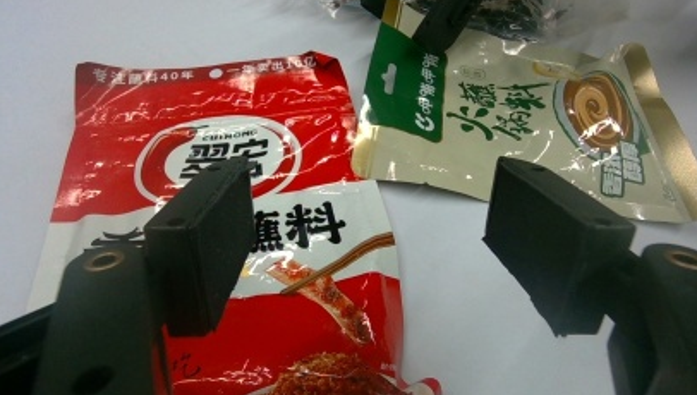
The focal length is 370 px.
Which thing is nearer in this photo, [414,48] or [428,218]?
[428,218]

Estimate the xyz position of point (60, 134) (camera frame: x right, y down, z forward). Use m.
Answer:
(-0.166, -0.036, 0.213)

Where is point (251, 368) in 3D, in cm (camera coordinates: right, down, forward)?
(-3.2, 5.6, 12.2)

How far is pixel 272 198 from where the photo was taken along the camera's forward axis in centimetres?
18.5

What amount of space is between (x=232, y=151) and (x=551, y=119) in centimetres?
18.0

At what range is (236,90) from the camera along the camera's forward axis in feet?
0.744

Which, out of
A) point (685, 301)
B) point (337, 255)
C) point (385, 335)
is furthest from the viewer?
point (337, 255)

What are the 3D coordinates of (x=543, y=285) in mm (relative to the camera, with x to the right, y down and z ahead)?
(43, 20, 83)

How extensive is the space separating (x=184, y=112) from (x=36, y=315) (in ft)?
0.567

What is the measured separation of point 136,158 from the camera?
195mm

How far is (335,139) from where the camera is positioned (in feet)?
0.690

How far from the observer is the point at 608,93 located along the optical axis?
0.697 feet

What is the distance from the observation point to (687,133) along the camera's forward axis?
23.1 centimetres

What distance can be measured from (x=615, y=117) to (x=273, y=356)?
215 mm

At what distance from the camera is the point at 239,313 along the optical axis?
0.453ft

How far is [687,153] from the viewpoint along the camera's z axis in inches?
7.66

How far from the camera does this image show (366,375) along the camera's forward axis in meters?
0.121

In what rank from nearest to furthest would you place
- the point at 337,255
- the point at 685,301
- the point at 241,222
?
the point at 685,301 < the point at 241,222 < the point at 337,255

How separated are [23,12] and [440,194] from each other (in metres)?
0.349

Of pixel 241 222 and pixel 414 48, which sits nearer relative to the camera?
pixel 241 222

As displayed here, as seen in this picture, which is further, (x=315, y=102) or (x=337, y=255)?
(x=315, y=102)

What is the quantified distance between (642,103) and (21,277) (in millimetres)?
329
